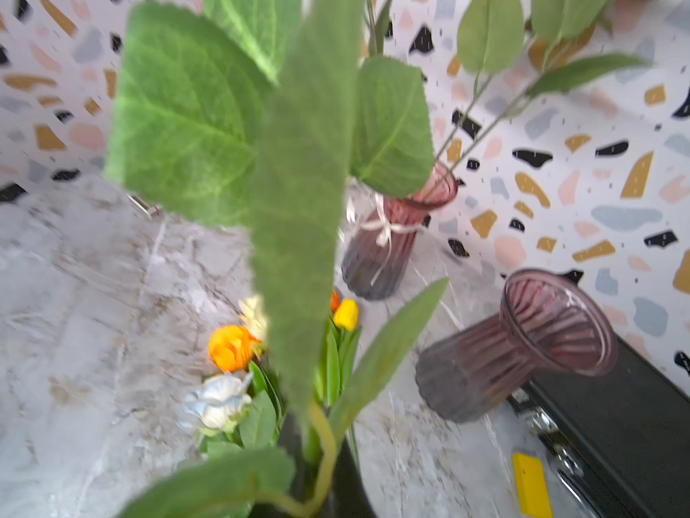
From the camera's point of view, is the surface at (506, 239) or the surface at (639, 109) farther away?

The surface at (506, 239).

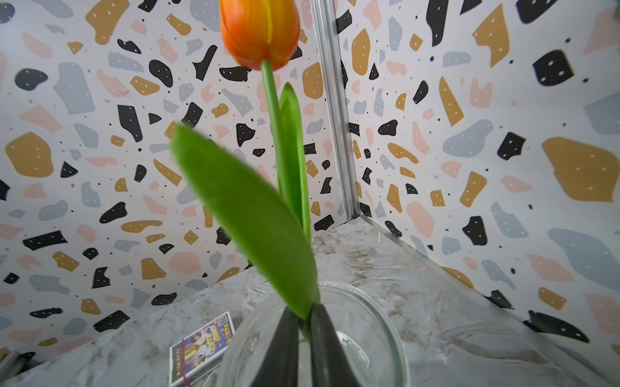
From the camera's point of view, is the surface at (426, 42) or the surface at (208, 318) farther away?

The surface at (208, 318).

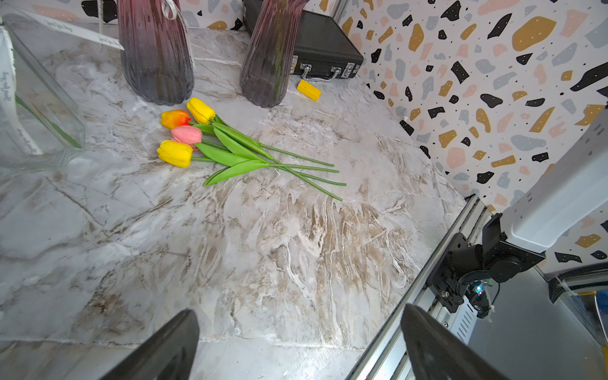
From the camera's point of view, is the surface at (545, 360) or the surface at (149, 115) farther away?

The surface at (545, 360).

